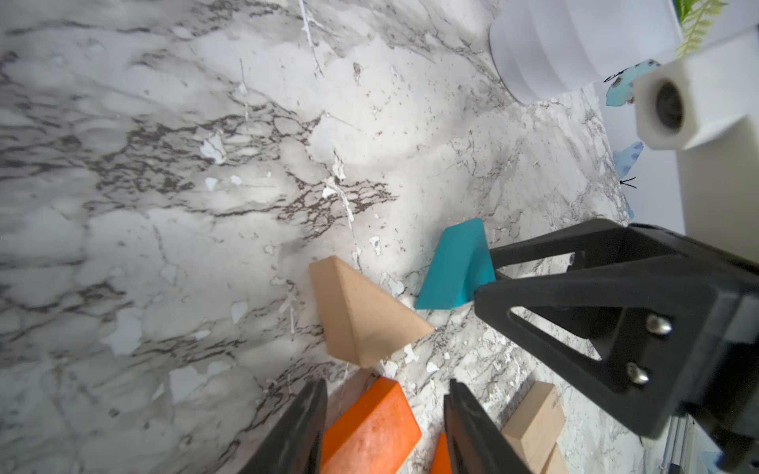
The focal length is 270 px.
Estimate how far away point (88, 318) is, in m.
0.08
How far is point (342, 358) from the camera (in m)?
0.11
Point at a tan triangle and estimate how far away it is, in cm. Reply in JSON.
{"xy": [370, 324], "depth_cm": 10.1}
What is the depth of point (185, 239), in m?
0.10
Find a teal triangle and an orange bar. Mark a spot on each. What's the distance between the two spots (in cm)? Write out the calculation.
Teal triangle: at (462, 270), depth ≈ 14.2 cm
Orange bar: at (372, 438), depth ≈ 10.8 cm
Difference across the image ≈ 7.6 cm
Depth difference = 14.2 − 10.8 = 3.4 cm
Straight-line distance = √(difference across the image² + depth difference²) = √(7.6² + 3.4²) = 8.3 cm
